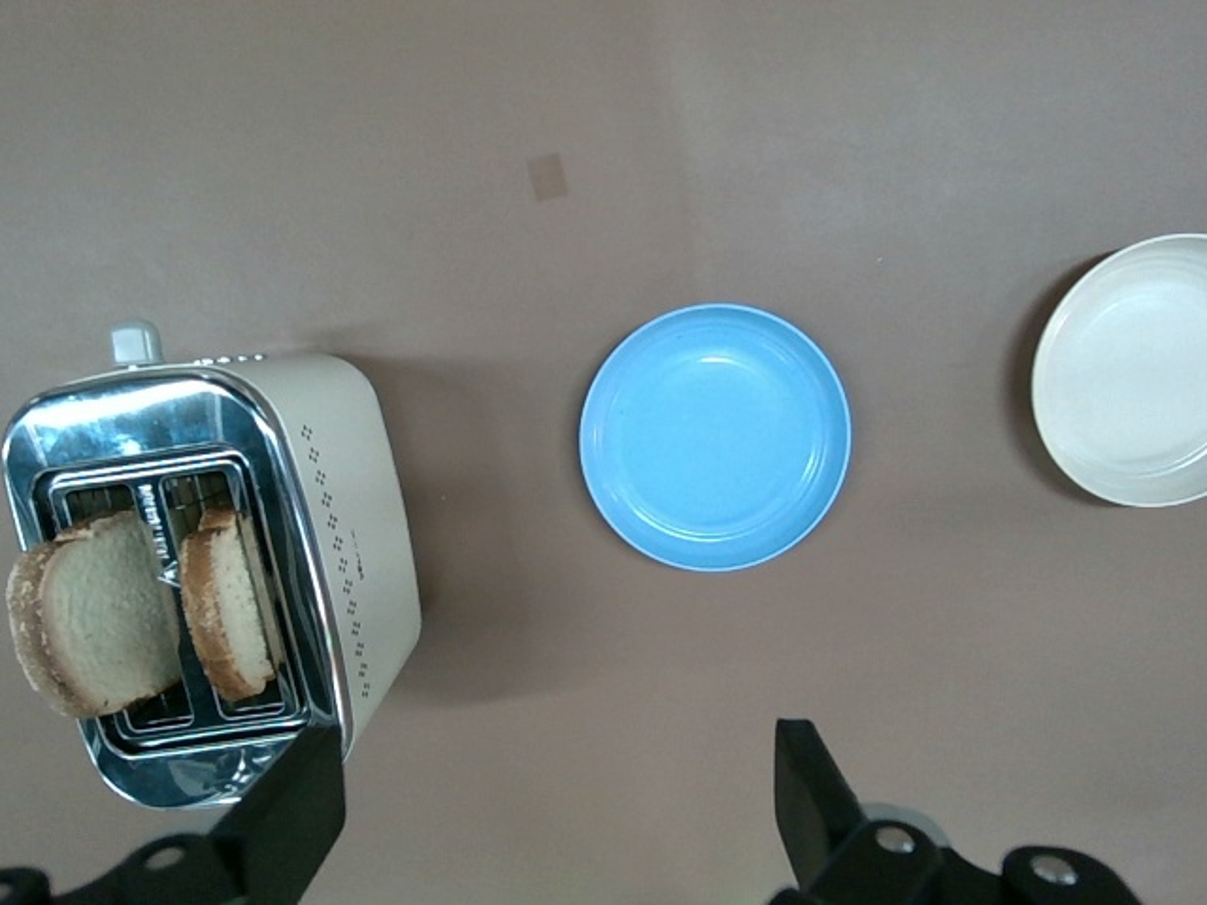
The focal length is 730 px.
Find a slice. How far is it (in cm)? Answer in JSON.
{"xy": [95, 626], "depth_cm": 37.2}
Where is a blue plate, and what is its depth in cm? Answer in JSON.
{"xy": [713, 438], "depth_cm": 55.1}
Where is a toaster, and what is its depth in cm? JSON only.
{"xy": [274, 438], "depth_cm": 37.7}
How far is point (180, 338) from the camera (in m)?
0.544
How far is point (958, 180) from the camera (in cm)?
52.5
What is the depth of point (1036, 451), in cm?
56.1
